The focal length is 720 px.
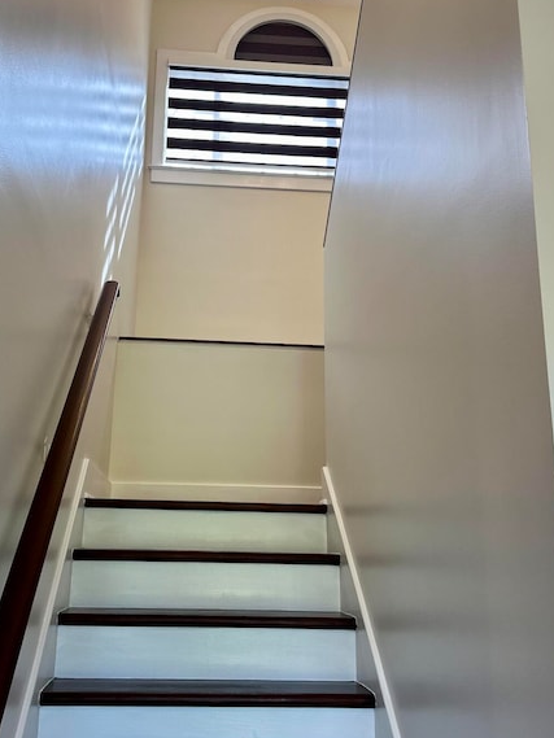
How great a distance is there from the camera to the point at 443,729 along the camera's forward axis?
57.2 inches

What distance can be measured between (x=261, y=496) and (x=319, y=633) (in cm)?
147

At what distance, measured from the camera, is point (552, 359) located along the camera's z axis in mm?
1052

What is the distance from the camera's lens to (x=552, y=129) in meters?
1.11

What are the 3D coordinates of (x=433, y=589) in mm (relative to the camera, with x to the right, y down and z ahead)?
(323, 455, 1530)

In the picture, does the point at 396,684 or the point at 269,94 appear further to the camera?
the point at 269,94

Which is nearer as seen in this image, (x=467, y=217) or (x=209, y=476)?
(x=467, y=217)

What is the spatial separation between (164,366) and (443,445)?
2407mm

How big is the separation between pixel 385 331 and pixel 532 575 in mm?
1024

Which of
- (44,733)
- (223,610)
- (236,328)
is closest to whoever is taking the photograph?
(44,733)

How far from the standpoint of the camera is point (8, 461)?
152 centimetres

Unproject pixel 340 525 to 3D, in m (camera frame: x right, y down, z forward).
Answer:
(0.22, 0.54, 2.51)

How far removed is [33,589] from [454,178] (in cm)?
111

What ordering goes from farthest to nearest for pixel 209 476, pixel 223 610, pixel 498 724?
pixel 209 476
pixel 223 610
pixel 498 724

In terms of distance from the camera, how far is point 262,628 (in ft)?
6.83

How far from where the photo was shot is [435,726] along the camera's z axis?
150cm

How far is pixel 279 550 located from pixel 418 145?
5.21ft

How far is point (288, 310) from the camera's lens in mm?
4685

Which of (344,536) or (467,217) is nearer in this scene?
(467,217)

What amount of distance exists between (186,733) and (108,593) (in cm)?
59

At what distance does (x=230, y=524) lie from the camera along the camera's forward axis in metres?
2.61

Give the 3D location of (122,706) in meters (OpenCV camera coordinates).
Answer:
(-0.38, 0.83, 1.80)

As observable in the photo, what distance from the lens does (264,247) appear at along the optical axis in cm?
473
